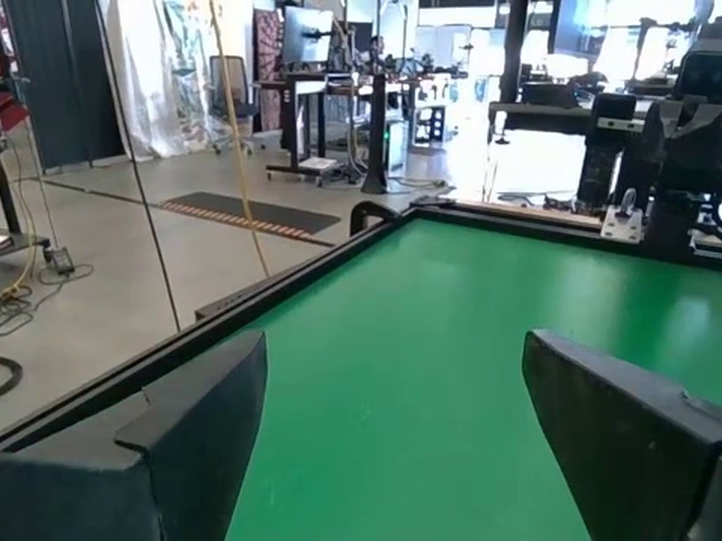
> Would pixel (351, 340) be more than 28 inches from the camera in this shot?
Nope.
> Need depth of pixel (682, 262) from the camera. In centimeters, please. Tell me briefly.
From where the picture was taken, pixel (682, 262) is about 64.4 centimeters away.
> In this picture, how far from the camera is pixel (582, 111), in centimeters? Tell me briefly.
Relative to the camera, pixel (582, 111) sits at a depth of 120.4 centimeters.
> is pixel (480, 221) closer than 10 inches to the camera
Nope.
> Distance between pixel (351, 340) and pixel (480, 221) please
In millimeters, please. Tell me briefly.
The 3D distance between pixel (351, 340) and pixel (480, 221) comes to 395 millimeters.
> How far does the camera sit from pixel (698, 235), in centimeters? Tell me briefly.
From the viewpoint of this photo, pixel (698, 235) is 65.0 centimeters away.
